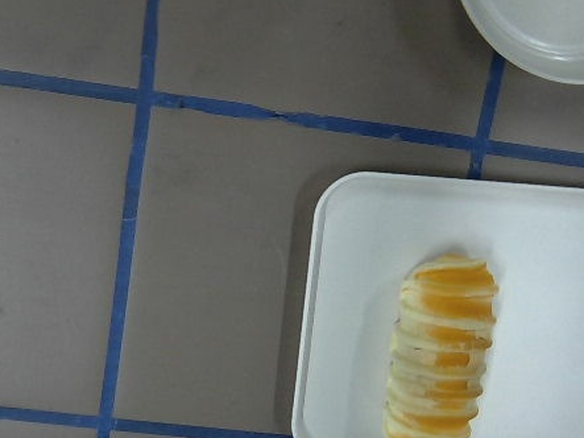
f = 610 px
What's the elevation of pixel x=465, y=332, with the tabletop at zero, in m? 0.041 m.
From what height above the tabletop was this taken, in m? 0.426 m.
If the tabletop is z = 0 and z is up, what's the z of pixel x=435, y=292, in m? 0.037 m.
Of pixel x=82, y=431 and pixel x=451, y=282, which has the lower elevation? Pixel x=82, y=431.
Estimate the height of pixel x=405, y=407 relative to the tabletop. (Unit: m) 0.035 m.
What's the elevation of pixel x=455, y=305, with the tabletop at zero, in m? 0.040 m.
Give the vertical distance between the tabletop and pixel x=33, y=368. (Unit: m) 0.000 m.
